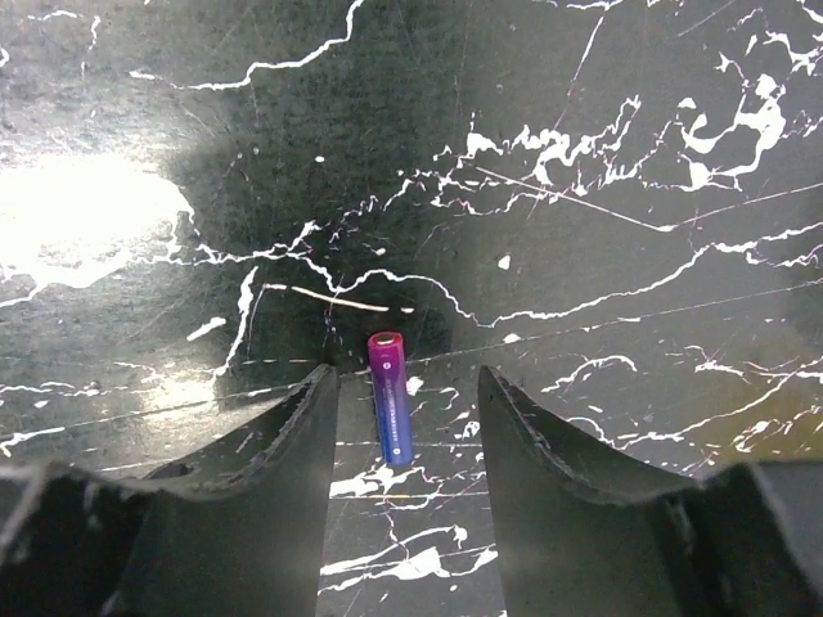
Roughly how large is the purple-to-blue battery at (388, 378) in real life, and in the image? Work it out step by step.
Real size ≈ 4.4 cm
Opposite edges: (384, 331), (396, 465)
Size in the image = sqrt((396 - 384)^2 + (465 - 331)^2) = 135 px
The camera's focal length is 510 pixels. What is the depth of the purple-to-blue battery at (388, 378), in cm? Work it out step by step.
Depth = focal length * real size / size in the image = 510 * 4.4 / 135 = 16.6 cm
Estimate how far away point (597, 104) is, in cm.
14.7
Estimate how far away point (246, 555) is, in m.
0.066
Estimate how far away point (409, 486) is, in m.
0.178
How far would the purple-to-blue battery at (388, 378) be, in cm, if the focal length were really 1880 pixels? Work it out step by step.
Depth = focal length * real size / size in the image = 1880 * 4.4 / 135 = 61.3 cm
